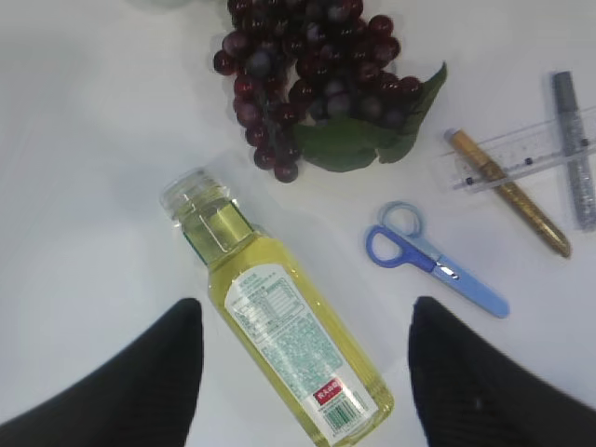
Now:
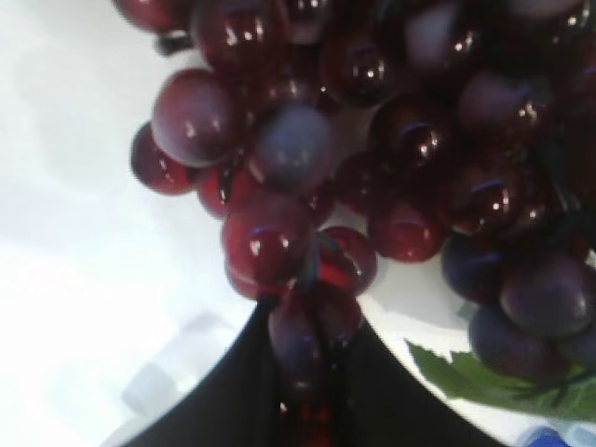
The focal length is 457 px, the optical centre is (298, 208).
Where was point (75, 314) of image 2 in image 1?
[175, 141]
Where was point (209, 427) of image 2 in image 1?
on the gripper
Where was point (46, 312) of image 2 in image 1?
[163, 138]
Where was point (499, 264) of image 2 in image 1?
[336, 97]
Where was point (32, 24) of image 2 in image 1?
[190, 30]
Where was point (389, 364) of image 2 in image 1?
on the gripper
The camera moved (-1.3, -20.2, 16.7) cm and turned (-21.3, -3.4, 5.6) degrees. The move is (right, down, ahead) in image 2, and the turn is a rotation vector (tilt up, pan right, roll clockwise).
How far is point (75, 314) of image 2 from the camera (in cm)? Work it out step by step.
Same point in image 1: (175, 141)
Lens distortion: small
Without the rotation = (175, 141) rotated by (21.3, 3.4, -5.6) degrees = (174, -36)
Disparity in y = -36 − 314 = -350 px
Pixels from centre = -36 − 208 = -244 px
Depth = (focal length × move down − pixels from centre × move ahead) ÷ disparity = (457 × (-20.2) − (-244) × 16.7) ÷ (-350) = (-9231.4 − (-4074.8)) ÷ (-350) = -5156.6 ÷ (-350) = 14.7 cm
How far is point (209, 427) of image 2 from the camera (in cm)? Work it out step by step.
Same point in image 1: it moves with the camera, so can't triangulate
Depth ≈ 6.6 cm
